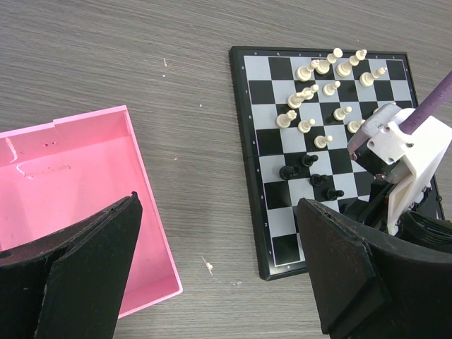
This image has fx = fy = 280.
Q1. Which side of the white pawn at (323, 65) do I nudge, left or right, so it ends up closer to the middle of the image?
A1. right

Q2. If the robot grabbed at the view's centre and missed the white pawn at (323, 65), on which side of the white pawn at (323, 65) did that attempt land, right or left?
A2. left

